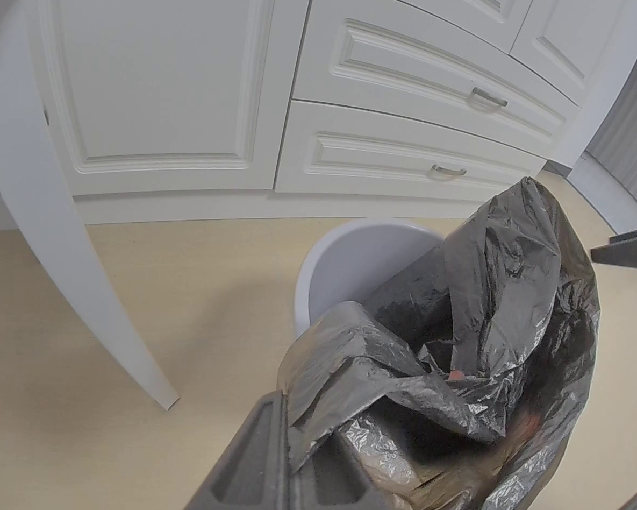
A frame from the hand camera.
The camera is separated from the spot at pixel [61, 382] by 271 mm.
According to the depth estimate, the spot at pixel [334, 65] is 370 mm from the camera.
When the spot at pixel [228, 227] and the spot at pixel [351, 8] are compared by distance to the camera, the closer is the spot at pixel [351, 8].
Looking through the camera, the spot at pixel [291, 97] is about 391 mm away.
